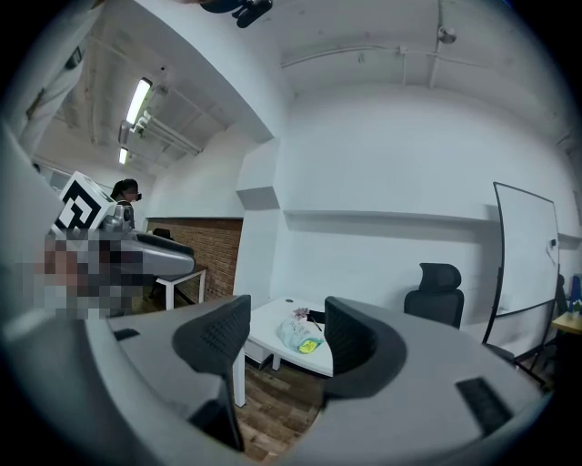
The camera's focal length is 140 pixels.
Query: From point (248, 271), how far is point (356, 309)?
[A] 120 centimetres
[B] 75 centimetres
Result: A
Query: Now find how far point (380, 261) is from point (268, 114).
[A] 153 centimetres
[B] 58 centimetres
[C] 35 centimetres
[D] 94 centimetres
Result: A
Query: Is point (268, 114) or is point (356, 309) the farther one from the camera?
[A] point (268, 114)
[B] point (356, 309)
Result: A
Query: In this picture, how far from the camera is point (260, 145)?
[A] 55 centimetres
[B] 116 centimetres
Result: B
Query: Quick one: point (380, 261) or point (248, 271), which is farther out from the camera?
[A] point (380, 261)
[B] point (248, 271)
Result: B
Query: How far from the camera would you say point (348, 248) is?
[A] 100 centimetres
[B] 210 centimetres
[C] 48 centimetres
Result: A
